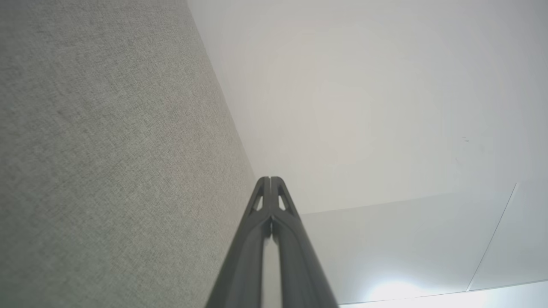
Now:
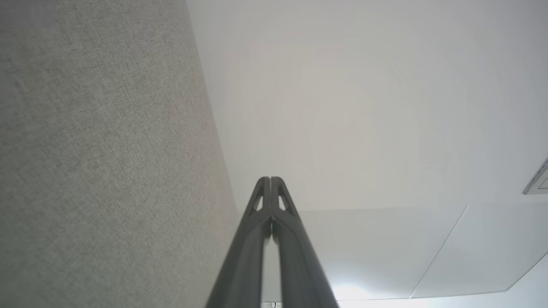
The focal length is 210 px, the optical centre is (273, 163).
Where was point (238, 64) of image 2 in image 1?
[252, 78]
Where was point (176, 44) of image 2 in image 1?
[195, 72]
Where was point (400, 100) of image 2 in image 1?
[418, 83]
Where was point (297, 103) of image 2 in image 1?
[313, 104]
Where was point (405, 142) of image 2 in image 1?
[431, 124]
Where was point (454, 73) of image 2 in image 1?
[472, 45]
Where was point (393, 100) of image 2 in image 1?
[410, 84]
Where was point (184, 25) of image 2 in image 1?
[200, 53]
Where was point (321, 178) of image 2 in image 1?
[348, 173]
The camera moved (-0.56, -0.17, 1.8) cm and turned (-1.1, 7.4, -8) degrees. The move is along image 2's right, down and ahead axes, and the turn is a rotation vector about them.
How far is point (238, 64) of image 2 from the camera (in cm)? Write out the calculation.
Match in image 1: (252, 78)
Lens distortion: small
Corrected for the turn = (252, 78) rotated by (1.1, -7.4, 8) degrees = (237, 68)
Parallax in y = 68 - 64 = 4 px, too small to triangulate
Depth ≈ 44.0 cm
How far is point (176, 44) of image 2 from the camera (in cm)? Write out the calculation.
Match in image 1: (195, 72)
Lens distortion: small
Corrected for the turn = (195, 72) rotated by (1.1, -7.4, 8) degrees = (177, 49)
Parallax in y = 49 - 44 = 5 px, too small to triangulate
Depth ≈ 28.4 cm
